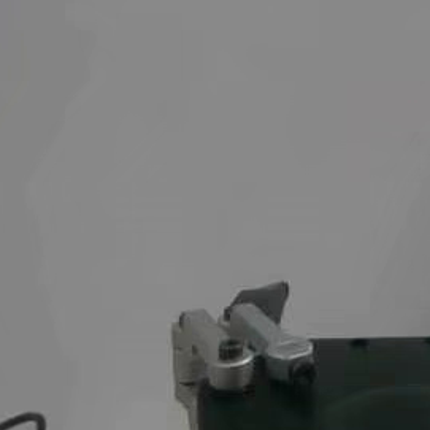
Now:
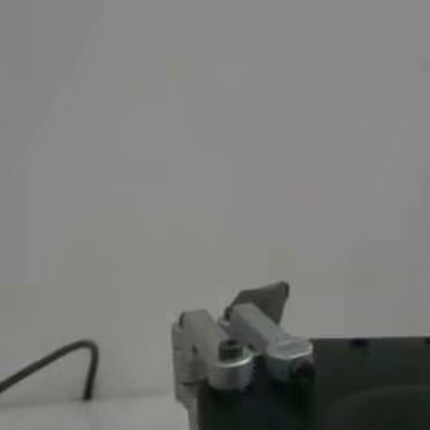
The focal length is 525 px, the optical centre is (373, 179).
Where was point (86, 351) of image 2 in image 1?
[32, 425]
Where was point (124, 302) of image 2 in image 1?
[80, 372]
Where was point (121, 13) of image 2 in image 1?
[107, 80]
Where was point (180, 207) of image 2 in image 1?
[148, 274]
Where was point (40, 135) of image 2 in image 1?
[12, 195]
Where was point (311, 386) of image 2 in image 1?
on the gripper
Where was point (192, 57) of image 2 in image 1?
[173, 126]
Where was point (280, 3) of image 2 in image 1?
[263, 78]
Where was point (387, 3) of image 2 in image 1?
[368, 83]
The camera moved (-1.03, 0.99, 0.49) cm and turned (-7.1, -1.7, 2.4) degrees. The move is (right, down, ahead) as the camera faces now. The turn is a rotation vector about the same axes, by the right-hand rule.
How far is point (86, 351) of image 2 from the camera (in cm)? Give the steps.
Same point in image 1: (32, 425)
Lens distortion: too large to triangulate
Estimated depth ~ 51.2 cm
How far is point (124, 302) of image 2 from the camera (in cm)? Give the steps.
Same point in image 1: (80, 372)
Lens distortion: small
Without the rotation = (80, 372) rotated by (7.1, 1.7, -2.4) degrees = (117, 310)
Disparity in y = 310 - 302 = 8 px, too small to triangulate
Estimated depth ~ 52.7 cm
